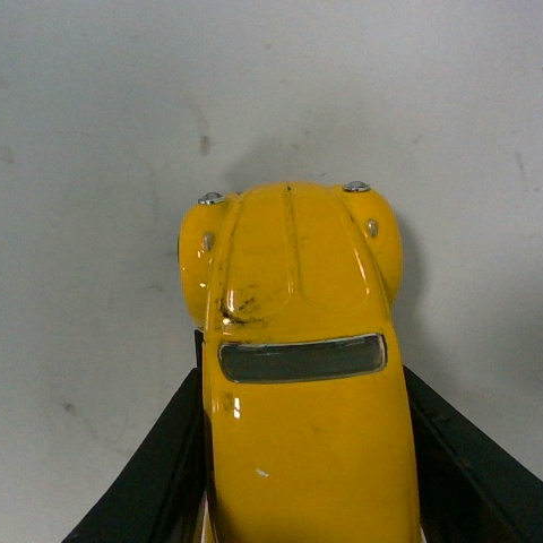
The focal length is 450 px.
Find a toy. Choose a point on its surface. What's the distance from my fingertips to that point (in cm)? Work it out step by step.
Where the fingertips would meet: at (278, 378), depth ≈ 10.0 cm
Toy: at (300, 375), depth ≈ 7.8 cm
Ahead = object depth - fingertip depth = 7.8 - 10.0 = -2.2 cm
Right of the fingertips ≈ 0.2 cm
Down from the fingertips ≈ -0.6 cm
Total distance = sqrt(ahead^2 + right^2 + down^2) = sqrt((-2.2)^2 + 0.2^2 + (-0.6)^2) = 2.3 cm
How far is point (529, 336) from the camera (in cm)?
11.2
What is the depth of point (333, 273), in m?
0.086
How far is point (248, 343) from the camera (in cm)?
8.1
